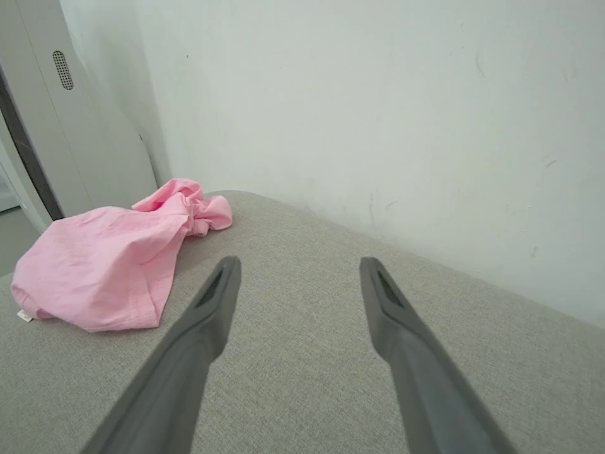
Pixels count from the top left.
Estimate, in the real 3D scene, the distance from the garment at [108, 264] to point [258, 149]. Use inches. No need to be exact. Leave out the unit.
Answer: 19
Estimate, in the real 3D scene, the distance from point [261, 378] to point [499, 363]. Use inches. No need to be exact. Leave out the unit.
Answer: 8
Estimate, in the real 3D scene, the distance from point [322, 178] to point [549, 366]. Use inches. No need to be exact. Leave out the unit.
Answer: 18
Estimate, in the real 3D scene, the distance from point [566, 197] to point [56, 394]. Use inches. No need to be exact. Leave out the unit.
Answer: 23
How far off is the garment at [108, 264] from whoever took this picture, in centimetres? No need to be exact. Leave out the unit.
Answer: 29
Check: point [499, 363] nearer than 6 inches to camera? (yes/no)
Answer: No
